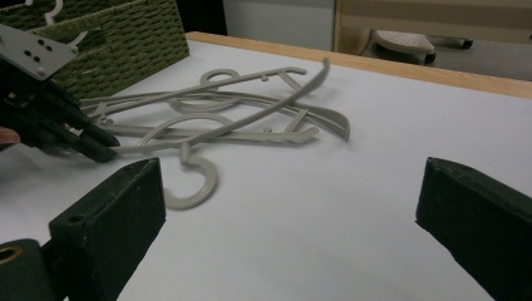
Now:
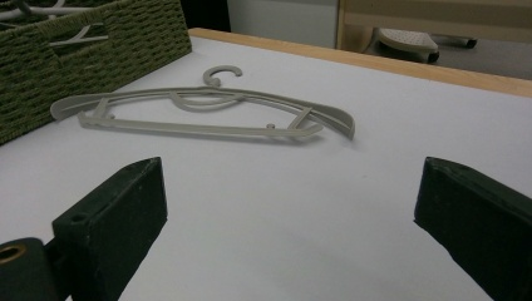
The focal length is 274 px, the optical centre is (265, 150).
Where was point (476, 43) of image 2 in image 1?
[471, 44]
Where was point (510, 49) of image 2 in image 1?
[505, 49]
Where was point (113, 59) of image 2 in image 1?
[111, 64]
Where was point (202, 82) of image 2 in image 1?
[199, 85]
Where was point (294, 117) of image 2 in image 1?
[290, 119]
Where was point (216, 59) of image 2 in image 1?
[213, 63]
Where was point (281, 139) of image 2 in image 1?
[278, 141]
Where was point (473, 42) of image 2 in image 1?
[469, 42]
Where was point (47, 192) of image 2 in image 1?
[46, 196]
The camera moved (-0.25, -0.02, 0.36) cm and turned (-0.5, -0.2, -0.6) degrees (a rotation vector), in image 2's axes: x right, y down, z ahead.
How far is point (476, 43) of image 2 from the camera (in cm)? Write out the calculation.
In image 1: (471, 44)
Lens distortion: small
Corrected for the turn = (471, 44) rotated by (0.5, 0.2, 0.6) degrees = (474, 43)
Parallax in x = 474 - 476 = -2 px, too small to triangulate
Depth ≈ 175.8 cm
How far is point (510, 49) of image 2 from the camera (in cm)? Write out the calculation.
In image 1: (505, 49)
Lens distortion: small
Corrected for the turn = (505, 49) rotated by (0.5, 0.2, 0.6) degrees = (509, 49)
Parallax in x = 509 - 510 = -1 px, too small to triangulate
Depth ≈ 166.3 cm
